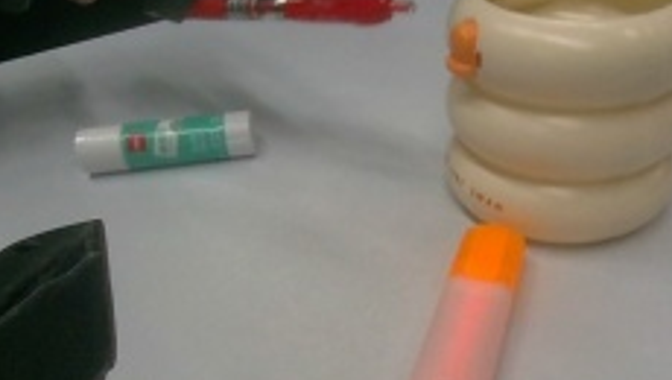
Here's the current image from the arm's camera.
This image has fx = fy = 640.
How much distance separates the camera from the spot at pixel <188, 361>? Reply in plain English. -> The camera is 24.0 cm from the spot at pixel <188, 361>.
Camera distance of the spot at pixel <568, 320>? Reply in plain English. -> About 23.7 cm.
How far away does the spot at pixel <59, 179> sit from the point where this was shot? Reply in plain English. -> The camera is 36.4 cm from the spot at pixel <59, 179>.
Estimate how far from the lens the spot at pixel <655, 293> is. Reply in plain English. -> Looks like 24.4 cm.
